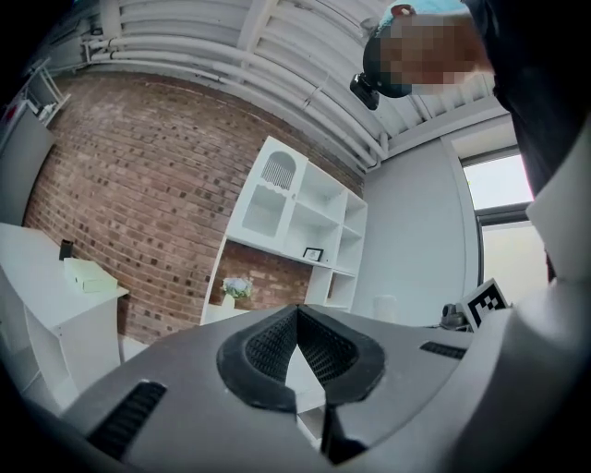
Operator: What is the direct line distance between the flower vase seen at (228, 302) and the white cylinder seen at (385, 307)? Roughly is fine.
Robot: About 0.77 metres.
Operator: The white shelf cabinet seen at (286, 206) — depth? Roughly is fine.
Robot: About 0.78 metres.
